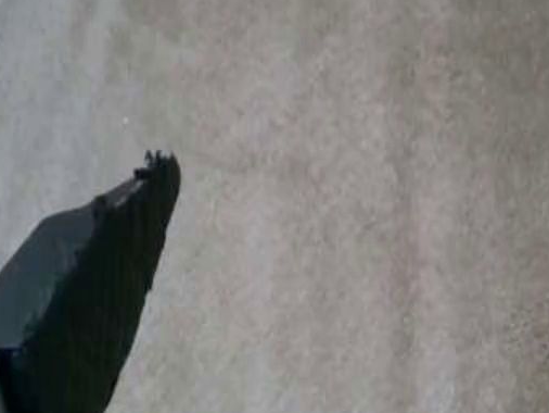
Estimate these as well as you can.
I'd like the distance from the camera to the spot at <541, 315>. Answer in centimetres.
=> 36.4 cm
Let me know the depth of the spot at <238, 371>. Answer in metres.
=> 0.405 m
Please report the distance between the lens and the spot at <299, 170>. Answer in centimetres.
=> 46.6 cm
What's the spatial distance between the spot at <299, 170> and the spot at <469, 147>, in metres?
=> 0.148 m
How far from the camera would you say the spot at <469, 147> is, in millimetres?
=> 434 mm
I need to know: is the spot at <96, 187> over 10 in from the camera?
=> yep
